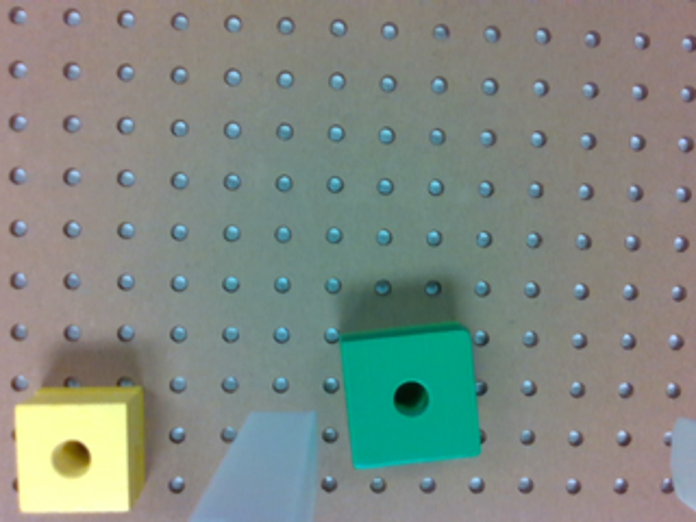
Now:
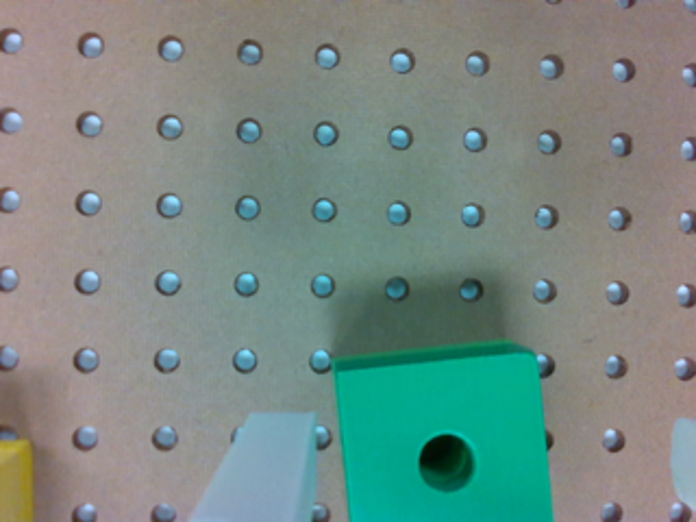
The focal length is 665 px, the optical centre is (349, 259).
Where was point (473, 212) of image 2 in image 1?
[434, 235]
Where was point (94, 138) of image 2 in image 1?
[182, 188]
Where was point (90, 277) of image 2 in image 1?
[180, 280]
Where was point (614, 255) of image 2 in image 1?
[530, 265]
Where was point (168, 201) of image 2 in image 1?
[231, 230]
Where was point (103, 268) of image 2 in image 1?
[189, 275]
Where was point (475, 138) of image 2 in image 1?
[436, 185]
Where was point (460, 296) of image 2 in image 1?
[425, 292]
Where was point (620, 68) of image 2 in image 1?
[537, 136]
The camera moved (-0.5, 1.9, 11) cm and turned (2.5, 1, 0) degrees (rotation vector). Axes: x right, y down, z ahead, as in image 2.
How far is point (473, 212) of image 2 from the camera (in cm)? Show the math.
In image 1: (434, 235)
Lens distortion: small
Corrected for the turn = (434, 235) rotated by (-2.5, -1, 0) degrees = (422, 264)
Shift in y = 264 - 212 = 52 px
Pixels from centre = 264 - 259 = 5 px
Depth = (focal length * move down - pixels from centre * move ahead) / shift = (665 * 1.9 - 5 * 11) / 52 = (1263.5 - 55) / 52 = 1208.5 / 52 = 23.2 cm
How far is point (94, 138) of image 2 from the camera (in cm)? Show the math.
In image 1: (182, 188)
Lens distortion: small
Corrected for the turn = (182, 188) rotated by (-2.5, -1, 0) degrees = (170, 217)
Shift in y = 217 - 138 = 79 px
Pixels from centre = 217 - 259 = -42 px
Depth = (focal length * move down - pixels from centre * move ahead) / shift = (665 * 1.9 - (-42) * 11) / 79 = (1263.5 - (-462)) / 79 = 1725.5 / 79 = 21.8 cm
